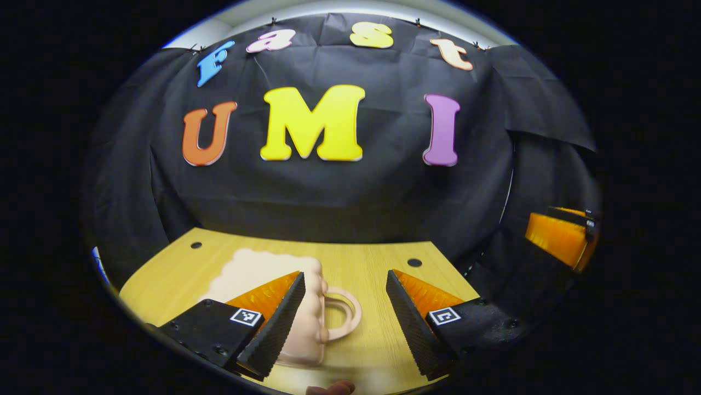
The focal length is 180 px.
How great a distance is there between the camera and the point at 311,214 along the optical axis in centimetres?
58.3

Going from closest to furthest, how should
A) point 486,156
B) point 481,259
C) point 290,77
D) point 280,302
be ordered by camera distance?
point 280,302 < point 290,77 < point 486,156 < point 481,259

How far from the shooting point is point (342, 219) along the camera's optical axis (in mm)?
594

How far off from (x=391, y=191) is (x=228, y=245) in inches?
25.09

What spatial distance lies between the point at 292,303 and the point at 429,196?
1.953ft

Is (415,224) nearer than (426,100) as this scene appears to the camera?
No

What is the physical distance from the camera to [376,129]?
50.3cm

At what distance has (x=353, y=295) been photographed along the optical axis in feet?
1.26

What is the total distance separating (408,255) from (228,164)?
0.76m

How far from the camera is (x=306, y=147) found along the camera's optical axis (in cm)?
51.2

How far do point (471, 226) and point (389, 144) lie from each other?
535mm

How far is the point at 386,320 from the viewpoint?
30.1cm

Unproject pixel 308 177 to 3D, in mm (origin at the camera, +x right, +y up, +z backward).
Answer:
(-133, 80, -541)

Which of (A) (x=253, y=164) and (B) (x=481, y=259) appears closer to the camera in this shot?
(A) (x=253, y=164)

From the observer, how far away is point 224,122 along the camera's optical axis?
1.517 ft

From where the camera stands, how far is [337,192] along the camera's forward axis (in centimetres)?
56.1

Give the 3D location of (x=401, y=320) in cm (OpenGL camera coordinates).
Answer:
(3.5, -9.2, -8.6)

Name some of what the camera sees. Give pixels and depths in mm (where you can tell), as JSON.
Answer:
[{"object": "pale peach suitcase", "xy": [257, 269]}, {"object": "wooden table", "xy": [373, 258], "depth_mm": 551}, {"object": "loop handle", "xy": [351, 316]}]
